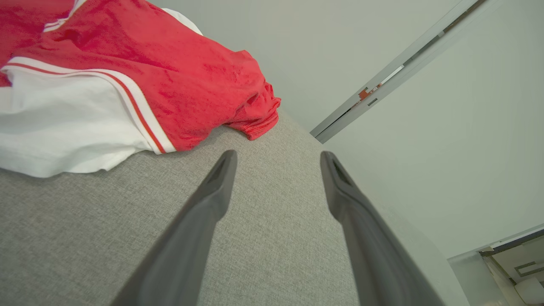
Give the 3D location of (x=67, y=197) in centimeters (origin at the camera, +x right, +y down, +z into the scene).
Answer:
(-14.0, 3.5, 13.7)

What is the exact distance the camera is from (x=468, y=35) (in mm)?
556

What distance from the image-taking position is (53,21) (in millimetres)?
181

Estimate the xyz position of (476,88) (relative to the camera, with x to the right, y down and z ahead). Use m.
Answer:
(0.647, -0.183, 0.623)

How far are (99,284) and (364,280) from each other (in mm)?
158

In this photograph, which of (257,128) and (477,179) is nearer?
(257,128)

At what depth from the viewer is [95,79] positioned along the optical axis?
149 mm

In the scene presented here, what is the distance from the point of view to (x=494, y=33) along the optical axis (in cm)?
53.9

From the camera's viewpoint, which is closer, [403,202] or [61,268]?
[61,268]

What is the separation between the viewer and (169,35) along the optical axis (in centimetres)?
25.5

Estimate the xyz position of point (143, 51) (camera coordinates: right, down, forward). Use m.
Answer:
(-0.132, -0.098, 0.210)

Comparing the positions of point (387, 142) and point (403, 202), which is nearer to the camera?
point (387, 142)

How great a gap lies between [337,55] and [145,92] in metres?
0.613

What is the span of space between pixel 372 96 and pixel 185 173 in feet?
2.225

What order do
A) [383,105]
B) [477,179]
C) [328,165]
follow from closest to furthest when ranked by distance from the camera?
[328,165]
[383,105]
[477,179]

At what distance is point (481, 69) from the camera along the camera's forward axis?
593 mm

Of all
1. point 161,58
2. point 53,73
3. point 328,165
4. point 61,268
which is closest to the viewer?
point 328,165

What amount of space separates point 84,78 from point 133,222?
112mm

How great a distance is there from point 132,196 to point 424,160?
93.0 centimetres

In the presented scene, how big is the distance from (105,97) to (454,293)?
77.6 centimetres

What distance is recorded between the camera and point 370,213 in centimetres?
7.1

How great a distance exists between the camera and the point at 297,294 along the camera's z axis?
7.98 inches

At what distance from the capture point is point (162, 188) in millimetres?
180
